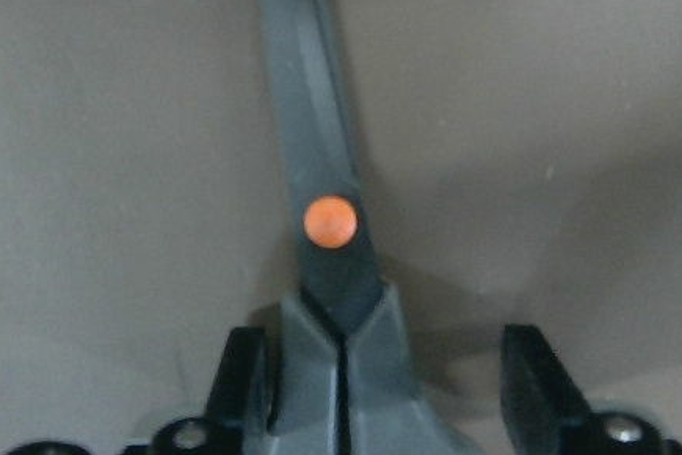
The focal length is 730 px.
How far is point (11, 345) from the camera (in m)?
0.156
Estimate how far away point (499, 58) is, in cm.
14.4
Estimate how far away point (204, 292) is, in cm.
15.4
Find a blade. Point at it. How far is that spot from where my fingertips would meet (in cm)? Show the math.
Where the fingertips would meet: pixel (383, 420), depth ≈ 16.0 cm
Blade: pixel (342, 284), depth ≈ 14.8 cm
Ahead = object depth − fingertip depth = 14.8 − 16.0 = -1.2 cm
Right of the fingertips ≈ -0.9 cm
Down from the fingertips ≈ -3.2 cm
Distance = √(ahead² + right² + down²) = √((-1.2)² + (-0.9)² + (-3.2)²) = 3.5 cm
